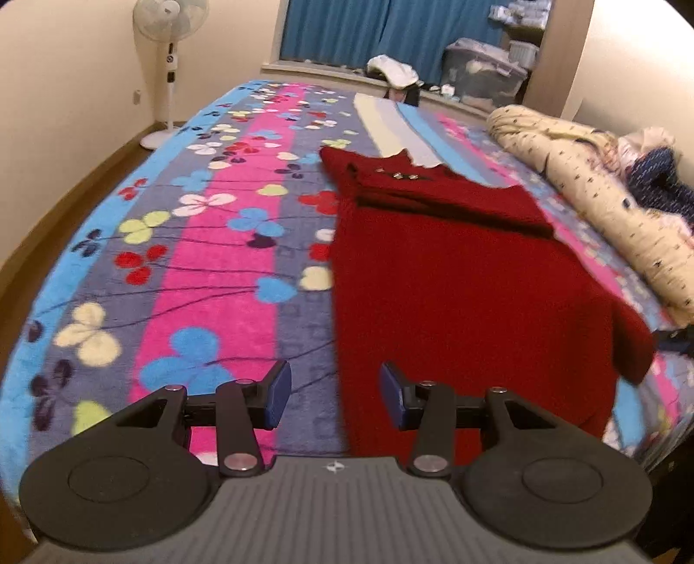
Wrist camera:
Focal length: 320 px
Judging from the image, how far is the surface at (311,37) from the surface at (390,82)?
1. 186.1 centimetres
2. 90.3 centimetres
2
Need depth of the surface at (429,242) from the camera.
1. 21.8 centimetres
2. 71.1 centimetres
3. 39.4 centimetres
3
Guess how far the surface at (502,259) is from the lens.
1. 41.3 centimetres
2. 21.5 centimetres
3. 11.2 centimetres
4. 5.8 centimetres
1
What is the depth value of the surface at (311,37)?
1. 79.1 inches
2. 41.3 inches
1
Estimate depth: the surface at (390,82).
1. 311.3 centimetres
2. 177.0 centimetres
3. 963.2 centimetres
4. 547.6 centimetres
2
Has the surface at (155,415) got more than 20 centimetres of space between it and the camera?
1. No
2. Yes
1
